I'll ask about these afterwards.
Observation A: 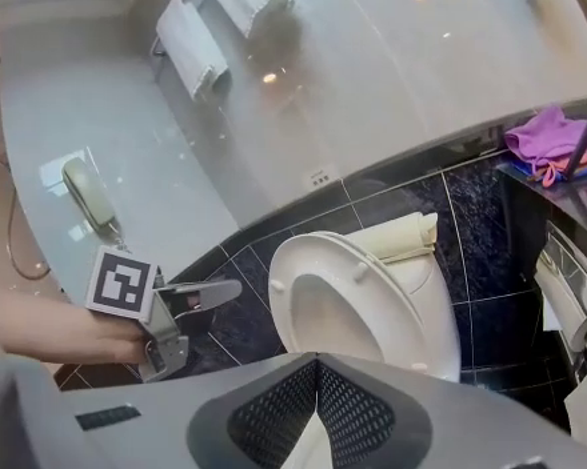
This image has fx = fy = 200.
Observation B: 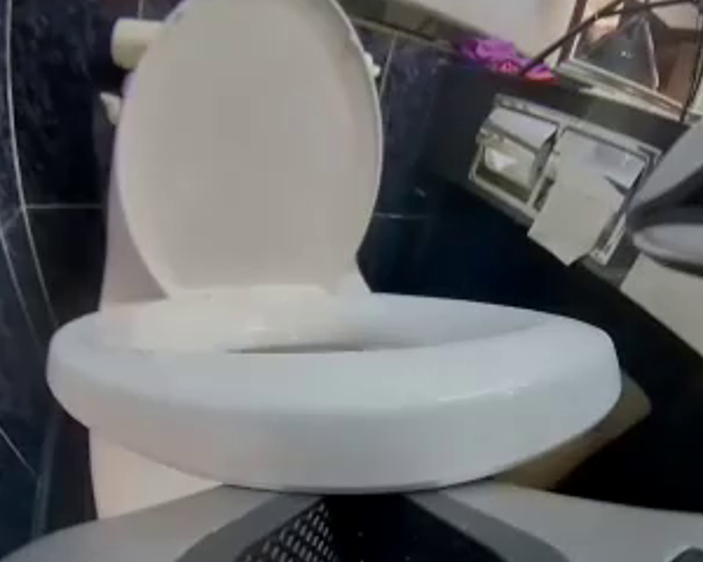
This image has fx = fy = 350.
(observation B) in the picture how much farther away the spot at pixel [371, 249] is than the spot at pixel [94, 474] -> Around 64.2 cm.
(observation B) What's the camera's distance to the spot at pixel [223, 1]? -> Around 35.3 cm.
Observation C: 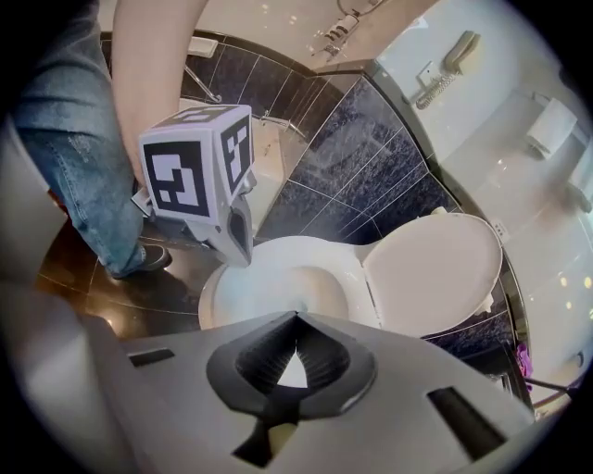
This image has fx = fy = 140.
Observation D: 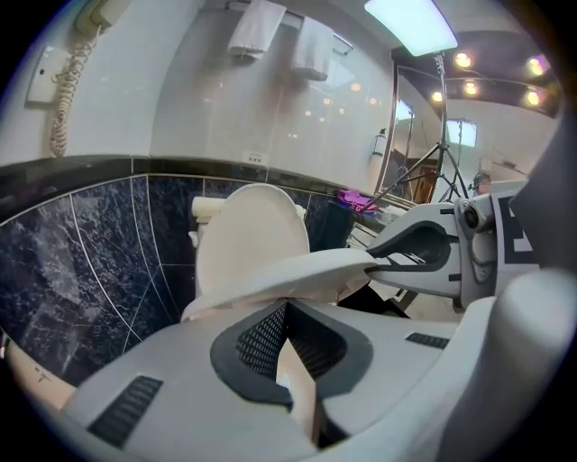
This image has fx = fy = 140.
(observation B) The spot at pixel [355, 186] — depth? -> Around 51.3 cm.
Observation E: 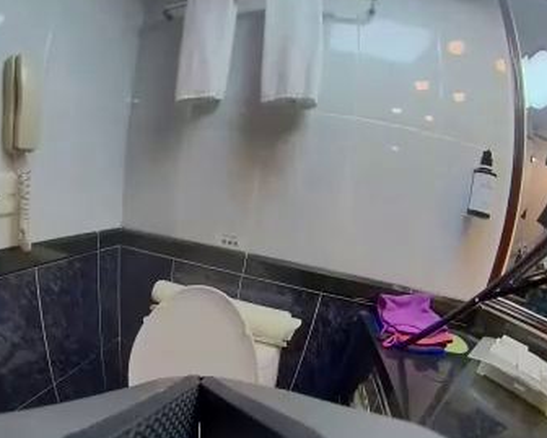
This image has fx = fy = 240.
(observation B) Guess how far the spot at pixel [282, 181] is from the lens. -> Around 47.3 cm.
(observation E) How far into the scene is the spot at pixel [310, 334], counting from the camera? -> Around 69.8 cm.
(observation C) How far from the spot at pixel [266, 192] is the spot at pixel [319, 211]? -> Around 27.4 cm.
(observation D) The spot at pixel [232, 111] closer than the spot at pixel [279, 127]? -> Yep.
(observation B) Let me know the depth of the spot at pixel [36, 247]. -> Around 58.9 cm.
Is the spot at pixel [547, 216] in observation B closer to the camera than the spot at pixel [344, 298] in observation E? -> Yep.
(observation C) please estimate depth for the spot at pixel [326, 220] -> Around 75.6 cm.
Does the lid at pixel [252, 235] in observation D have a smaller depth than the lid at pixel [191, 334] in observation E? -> Yep.
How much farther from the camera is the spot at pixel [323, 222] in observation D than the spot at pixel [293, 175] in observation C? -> 24.7 cm.
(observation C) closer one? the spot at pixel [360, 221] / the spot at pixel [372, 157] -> The spot at pixel [372, 157].
